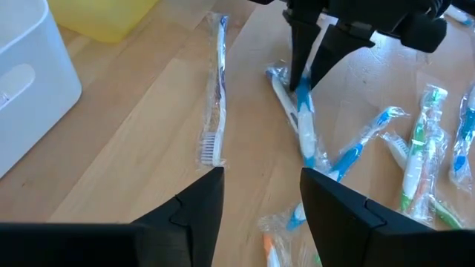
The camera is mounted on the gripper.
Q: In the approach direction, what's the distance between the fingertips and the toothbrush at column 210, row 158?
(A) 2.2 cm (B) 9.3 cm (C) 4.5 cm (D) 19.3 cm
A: B
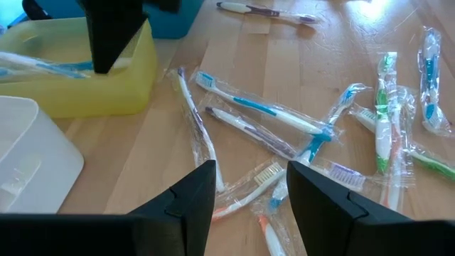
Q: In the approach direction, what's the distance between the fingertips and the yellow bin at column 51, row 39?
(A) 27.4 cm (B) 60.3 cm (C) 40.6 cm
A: A
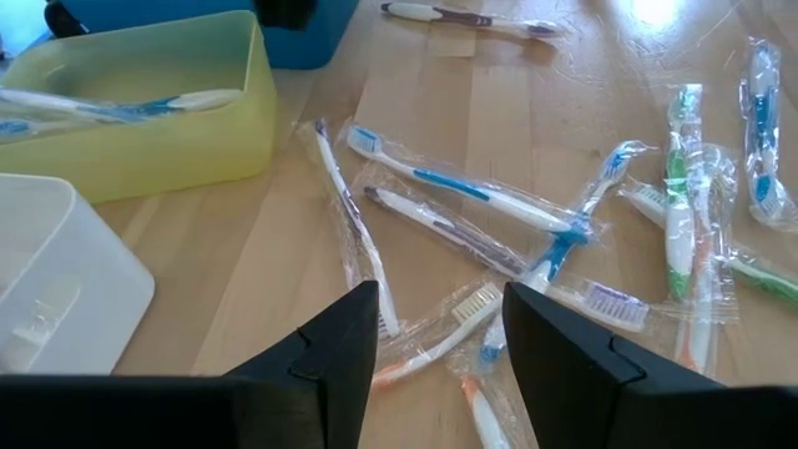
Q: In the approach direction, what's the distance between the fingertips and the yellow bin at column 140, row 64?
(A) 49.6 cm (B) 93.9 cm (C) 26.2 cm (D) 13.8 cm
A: C
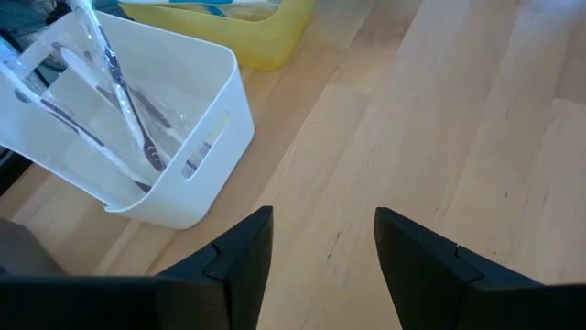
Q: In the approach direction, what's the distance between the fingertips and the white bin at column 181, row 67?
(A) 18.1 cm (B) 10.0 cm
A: A
